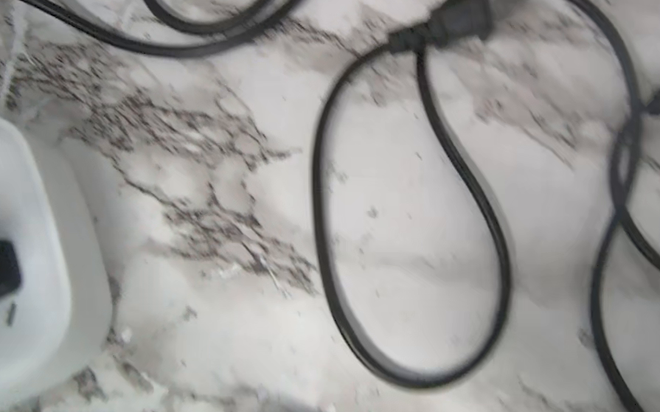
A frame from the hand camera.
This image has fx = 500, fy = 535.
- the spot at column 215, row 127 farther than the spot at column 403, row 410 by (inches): 1.6
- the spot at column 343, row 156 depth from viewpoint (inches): 8.6
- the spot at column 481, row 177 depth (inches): 8.2
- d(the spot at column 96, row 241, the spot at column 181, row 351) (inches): 2.1
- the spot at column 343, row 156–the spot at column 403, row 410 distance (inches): 4.0
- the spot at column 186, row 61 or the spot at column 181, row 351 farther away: spot at column 186, row 61
